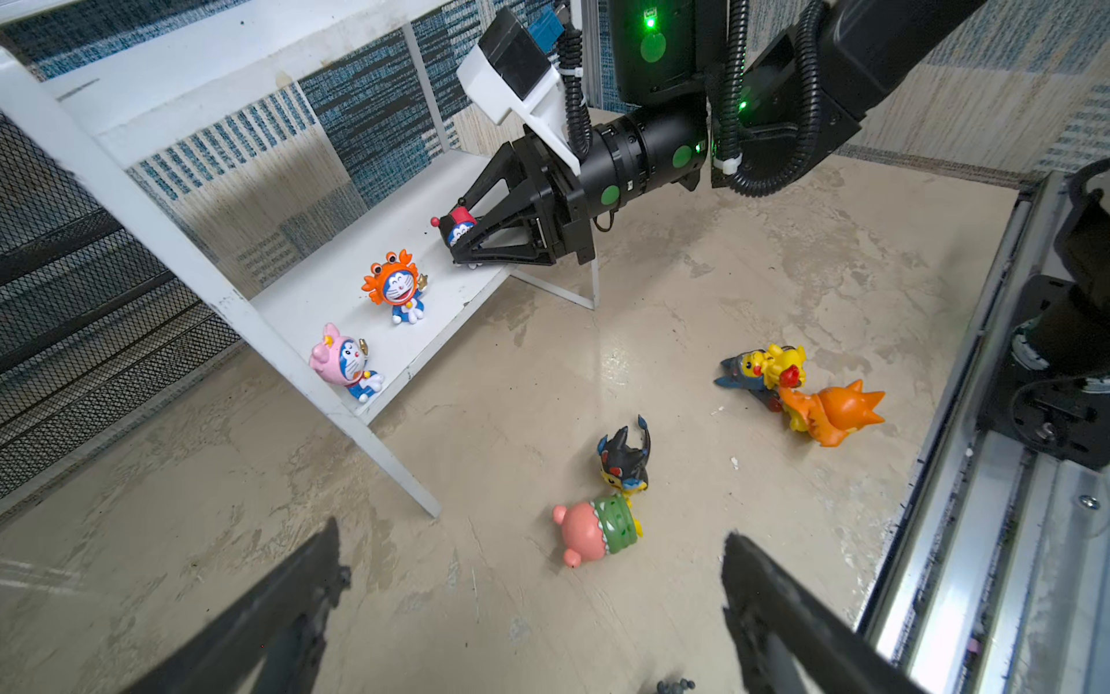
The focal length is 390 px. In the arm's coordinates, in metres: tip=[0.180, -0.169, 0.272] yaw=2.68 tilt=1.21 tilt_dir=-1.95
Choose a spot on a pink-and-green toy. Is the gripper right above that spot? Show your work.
Pink-and-green toy: at (599, 524)
Spot straight below the gripper: (600, 660)
Gap right in the image ≈ 0.011 m
Gap up in the image ≈ 0.075 m
Image right, in the arm's axes = (cos(yaw), sin(yaw)) = (cos(2.68), sin(2.68)) = (-0.895, 0.445)
Image up, in the arm's axes = (-sin(yaw), cos(yaw)) = (-0.445, -0.895)
Move = gap right · image right + gap up · image up = 0.011 · (-0.895, 0.445) + 0.075 · (-0.445, -0.895) = (-0.043, -0.062) m
Goal = tip + move = (0.180, -0.169) + (-0.043, -0.062) = (0.137, -0.231) m
Length of the move = √((-0.043)² + (-0.062)²) = 0.075 m
Lined up (within 0.02 m)? 0.075 ≥ 0.02, so no
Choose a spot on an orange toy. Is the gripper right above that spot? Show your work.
Orange toy: at (834, 413)
Spot straight below the gripper: (600, 660)
Gap right in the image ≈ 0.217 m
Gap up in the image ≈ 0.145 m
Image right, in the arm's axes = (cos(yaw), sin(yaw)) = (cos(2.68), sin(2.68)) = (-0.895, 0.445)
Image up, in the arm's axes = (-sin(yaw), cos(yaw)) = (-0.445, -0.895)
Move = gap right · image right + gap up · image up = 0.217 · (-0.895, 0.445) + 0.145 · (-0.445, -0.895) = (-0.259, -0.033) m
Goal = tip + move = (0.180, -0.169) + (-0.259, -0.033) = (-0.079, -0.202) m
Length of the move = √((-0.259)² + (-0.033)²) = 0.261 m
Lined up (within 0.02 m)? 0.261 ≥ 0.02, so no
